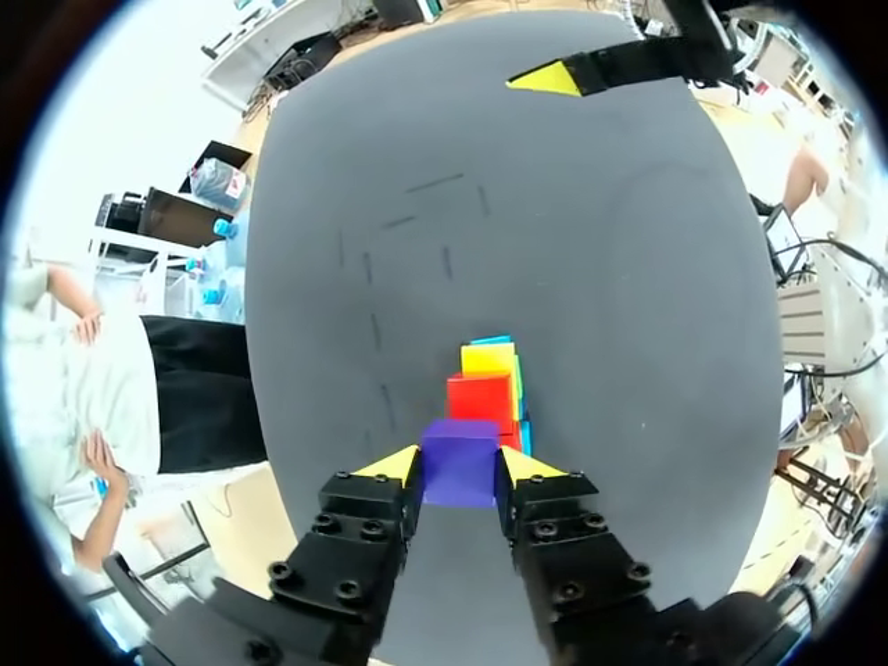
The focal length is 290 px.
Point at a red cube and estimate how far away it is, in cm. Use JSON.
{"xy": [479, 396], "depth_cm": 14.0}
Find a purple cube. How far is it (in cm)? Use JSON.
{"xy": [458, 447], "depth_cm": 10.1}
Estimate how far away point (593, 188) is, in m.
0.235
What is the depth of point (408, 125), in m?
0.280
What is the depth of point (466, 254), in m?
0.263
